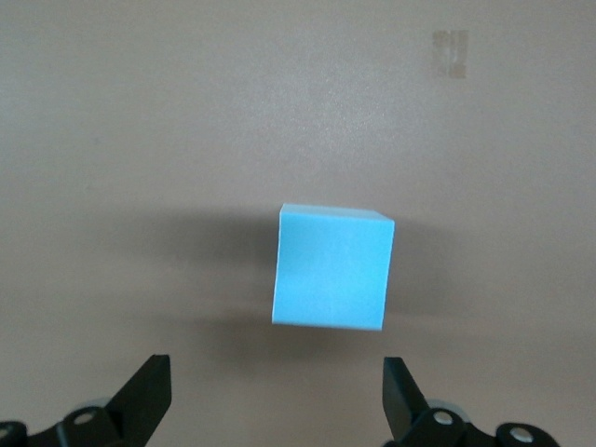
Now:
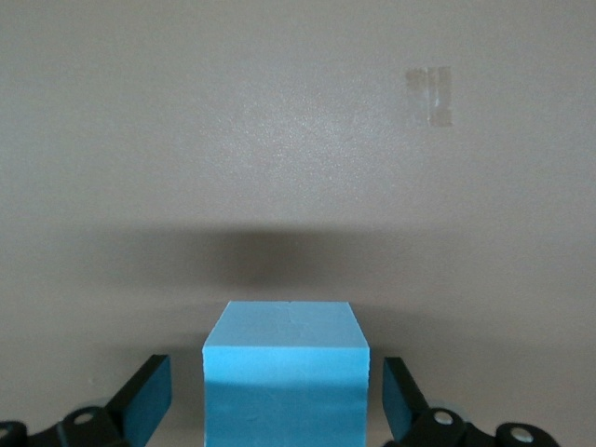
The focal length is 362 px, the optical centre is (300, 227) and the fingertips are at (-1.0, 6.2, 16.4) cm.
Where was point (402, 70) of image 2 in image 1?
[430, 30]
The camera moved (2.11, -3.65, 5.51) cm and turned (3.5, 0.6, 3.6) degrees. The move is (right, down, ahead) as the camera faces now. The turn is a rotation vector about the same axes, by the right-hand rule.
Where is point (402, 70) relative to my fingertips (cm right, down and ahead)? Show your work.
Same point in image 1: (430, 30)
Lens distortion: small, but there's too little parallax to triangulate reliably
Estimated depth ~ 17.5 cm
Right of the camera = (x - centre x) * depth / focal length = (402 - 300) * 17.5 / 362 = 4.9 cm
Down from the camera = (y - centre y) * depth / focal length = (70 - 227) * 17.5 / 362 = -7.6 cm
From the fingertips = (right, down, depth) - fingertips = (4.9, -7.6, 17.5) - (-1.0, 6.2, 16.4) = (5.9, -13.8, 1.1) cm
Is that point where the fingertips would close? no
